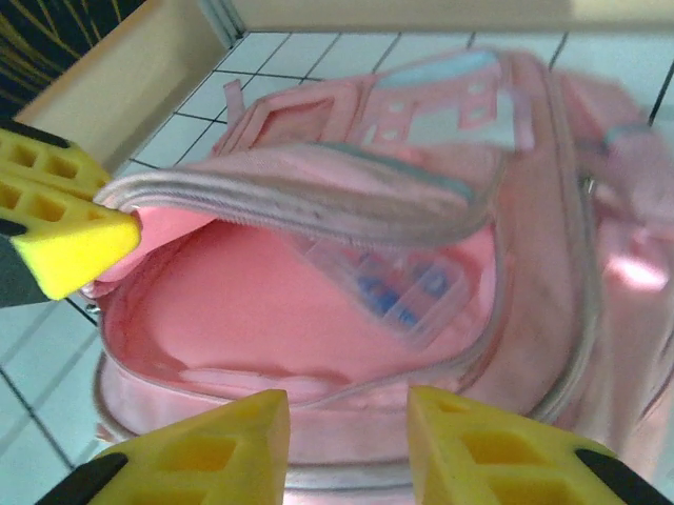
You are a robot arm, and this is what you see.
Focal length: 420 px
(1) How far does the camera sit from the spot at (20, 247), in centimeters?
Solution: about 13.1 cm
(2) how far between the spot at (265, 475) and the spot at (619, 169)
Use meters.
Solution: about 0.275 m
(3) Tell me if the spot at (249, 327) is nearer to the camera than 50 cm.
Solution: yes
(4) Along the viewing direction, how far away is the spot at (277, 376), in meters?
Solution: about 0.196 m
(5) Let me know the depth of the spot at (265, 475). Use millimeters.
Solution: about 70 mm
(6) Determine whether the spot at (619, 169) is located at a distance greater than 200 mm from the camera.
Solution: yes
